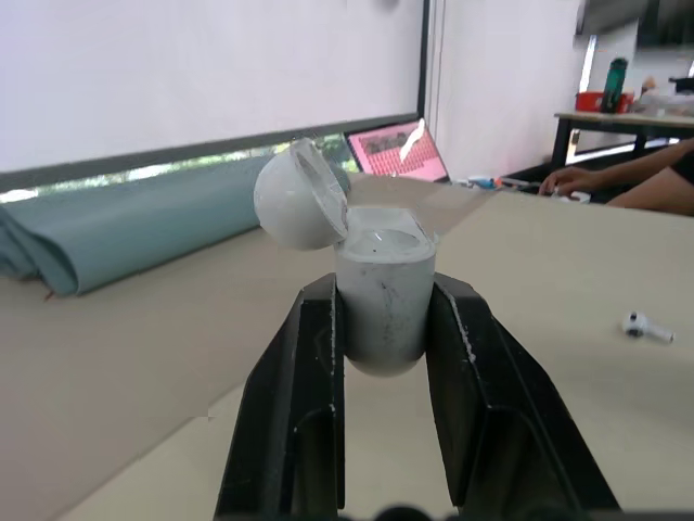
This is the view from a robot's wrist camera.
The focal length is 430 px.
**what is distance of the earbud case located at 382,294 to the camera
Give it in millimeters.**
Roughly 79 millimeters.

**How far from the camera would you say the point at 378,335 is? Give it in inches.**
Roughly 3.3 inches.

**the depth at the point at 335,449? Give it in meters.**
Roughly 0.062 meters.

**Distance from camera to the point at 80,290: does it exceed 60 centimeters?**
No.

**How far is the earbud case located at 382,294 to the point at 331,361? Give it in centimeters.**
Roughly 1.9 centimeters.

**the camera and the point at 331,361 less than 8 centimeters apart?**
Yes.

